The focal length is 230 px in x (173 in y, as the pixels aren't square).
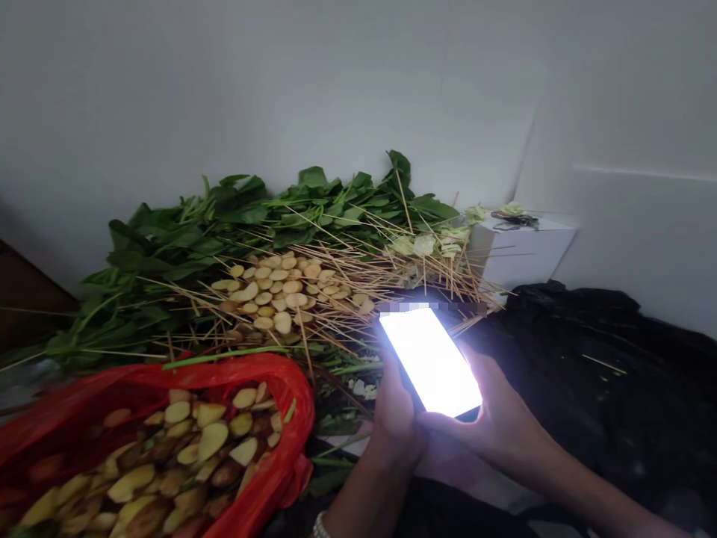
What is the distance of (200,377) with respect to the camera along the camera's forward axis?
32.8cm

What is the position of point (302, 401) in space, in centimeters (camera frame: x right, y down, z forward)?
(-6.3, 20.7, 28.5)

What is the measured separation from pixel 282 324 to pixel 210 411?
15.2cm

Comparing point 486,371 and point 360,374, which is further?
point 360,374

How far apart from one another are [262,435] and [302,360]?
0.114m

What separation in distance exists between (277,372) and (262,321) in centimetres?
11.4

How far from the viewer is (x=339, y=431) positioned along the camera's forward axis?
0.969ft

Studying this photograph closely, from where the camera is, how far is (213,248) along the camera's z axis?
1.599 ft

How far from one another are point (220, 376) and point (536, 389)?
1.425 feet

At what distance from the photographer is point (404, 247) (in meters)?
0.558

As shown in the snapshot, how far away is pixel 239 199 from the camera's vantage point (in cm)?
48.0

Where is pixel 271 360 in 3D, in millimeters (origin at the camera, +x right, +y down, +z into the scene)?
(-114, 164, 338)

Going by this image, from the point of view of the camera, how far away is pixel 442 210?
1.774 feet

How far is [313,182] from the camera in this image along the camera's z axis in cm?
54.5

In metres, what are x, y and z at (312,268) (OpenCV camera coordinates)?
(-0.080, -0.001, 0.451)

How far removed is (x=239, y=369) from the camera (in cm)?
32.2

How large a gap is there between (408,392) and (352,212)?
0.430 meters

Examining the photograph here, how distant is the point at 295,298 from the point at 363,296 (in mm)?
117

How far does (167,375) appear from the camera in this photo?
338 mm
